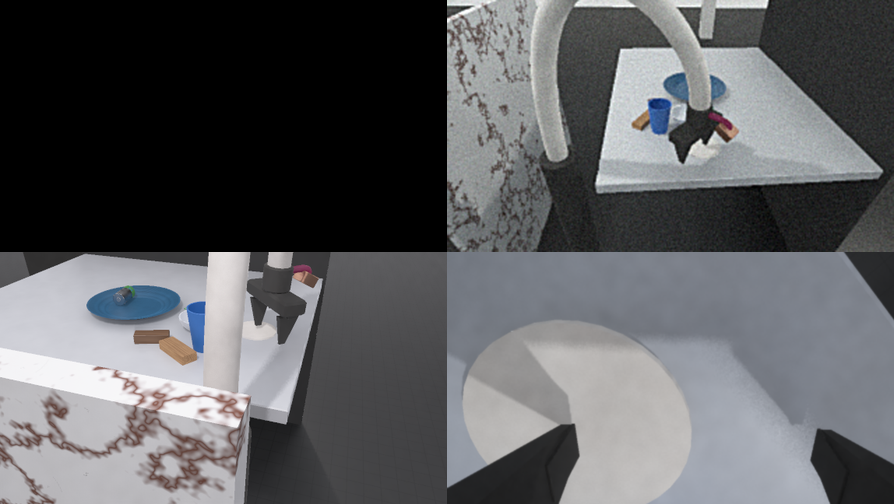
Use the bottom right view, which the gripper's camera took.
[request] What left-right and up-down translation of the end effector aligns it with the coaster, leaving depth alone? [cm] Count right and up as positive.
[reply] [-4.1, +1.6]
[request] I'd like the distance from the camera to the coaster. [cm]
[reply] 12.3
